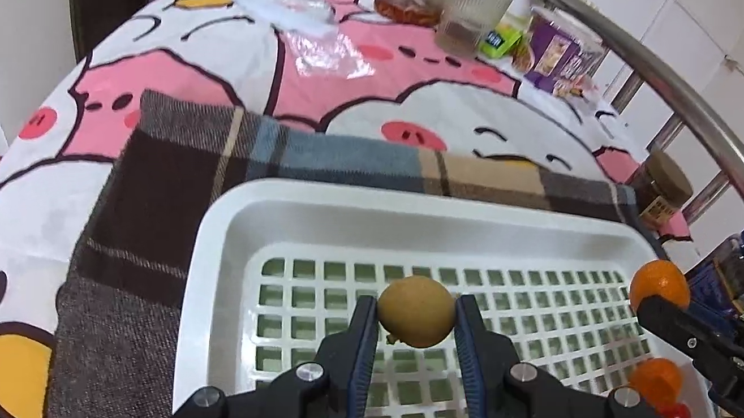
Operator: What's the minimum gripper opening that fits around the brown kiwi at pixel (414, 305)?
Robot: 2.6 cm
Operator: whats closer to the camera the metal rail at pixel (675, 88) or the white slotted tray
A. the metal rail
B. the white slotted tray
Robot: B
Operator: I'd like to know the distance between the white slotted tray at pixel (286, 257) and the plaid cloth at pixel (119, 297).
A. 17.5 cm
B. 9.6 cm
Robot: B
Operator: Let me know the depth of the plaid cloth.
A. 5.7 cm
B. 12.5 cm
C. 18.5 cm
D. 8.5 cm
Robot: B
